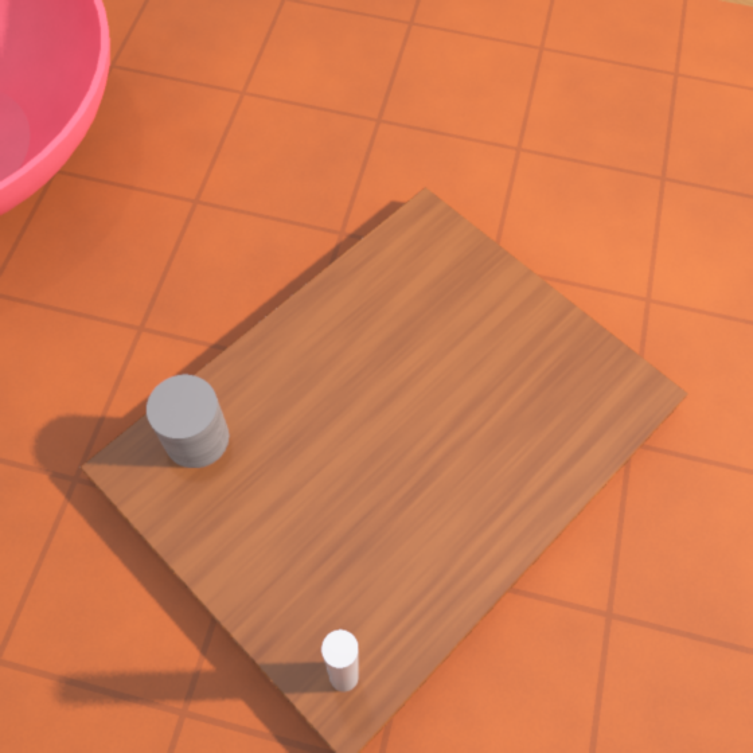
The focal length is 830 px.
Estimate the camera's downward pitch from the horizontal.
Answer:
About 64 degrees
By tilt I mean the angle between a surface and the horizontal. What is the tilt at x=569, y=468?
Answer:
About 0 degrees
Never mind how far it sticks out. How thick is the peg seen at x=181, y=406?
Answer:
About 2.1 cm
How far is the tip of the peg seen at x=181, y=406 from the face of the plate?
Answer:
About 2.5 cm
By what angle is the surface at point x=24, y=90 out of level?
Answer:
About 33 degrees
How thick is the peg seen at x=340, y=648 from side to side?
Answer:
About 0.8 cm
